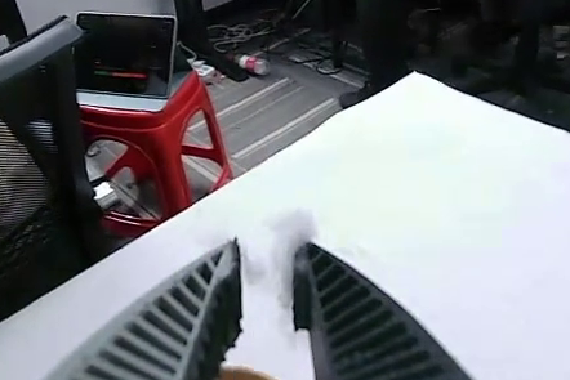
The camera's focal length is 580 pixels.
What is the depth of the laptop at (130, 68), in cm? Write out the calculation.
True size ~ 22.6 cm
Endpoints: (129, 109), (133, 15)
Size in pixels = sqrt((133 - 129)**2 + (109 - 15)**2) = 94 px
Depth = focal length * true size / size in pixels = 580 * 22.6 / 94 = 139.4 cm
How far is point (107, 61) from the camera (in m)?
1.373
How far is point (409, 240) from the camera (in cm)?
53.5
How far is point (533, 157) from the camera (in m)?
0.617
